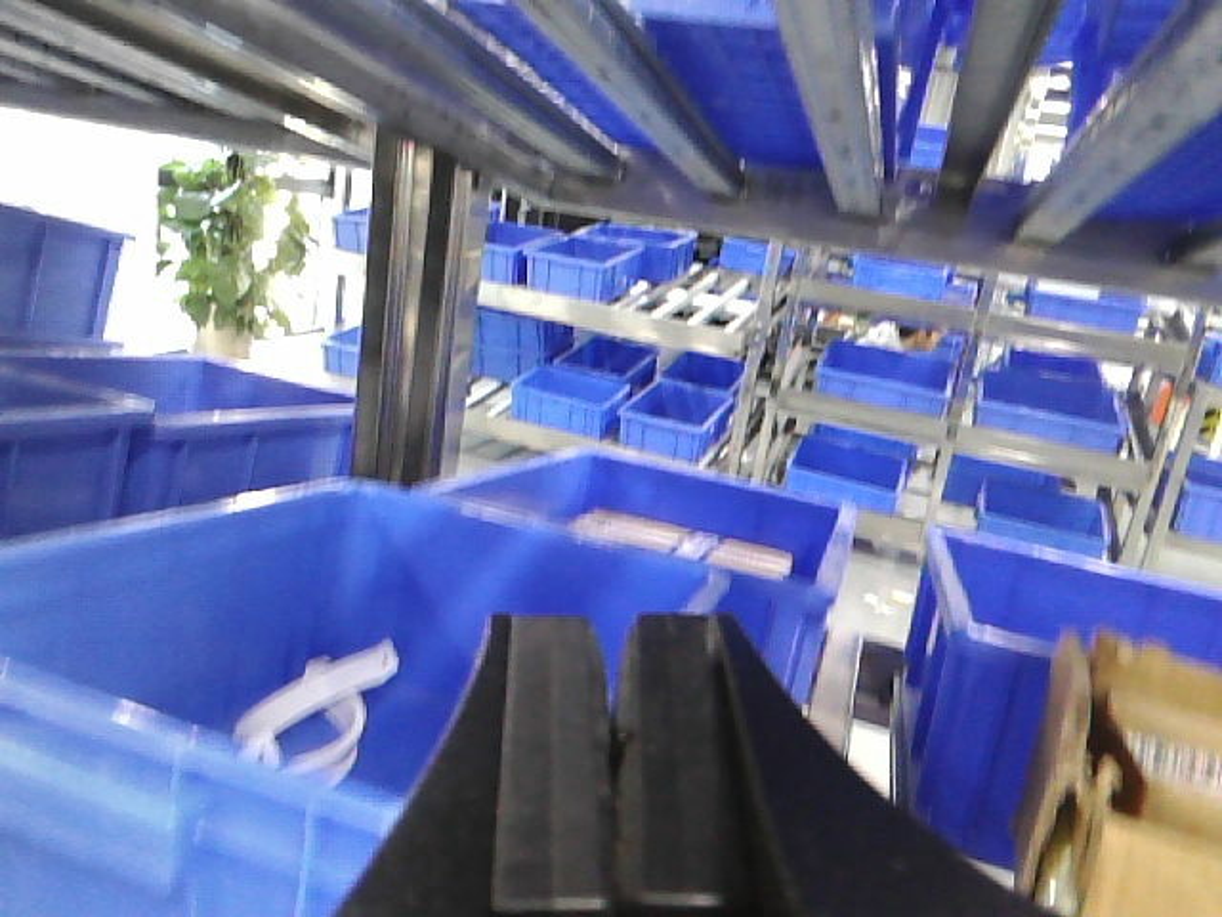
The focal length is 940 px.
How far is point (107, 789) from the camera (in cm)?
31.7
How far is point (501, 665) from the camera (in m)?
0.105
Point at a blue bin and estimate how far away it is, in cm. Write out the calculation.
Location: (58, 262)
Opposite edges: (36, 336), (63, 220)
Apparent size = sqrt((63 - 36)**2 + (336 - 220)**2) = 119 px
Physical size ~ 15.3 cm
Distance = focal length * physical size / apparent size = 940 * 15.3 / 119 = 120.9 cm
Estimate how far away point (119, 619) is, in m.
0.539
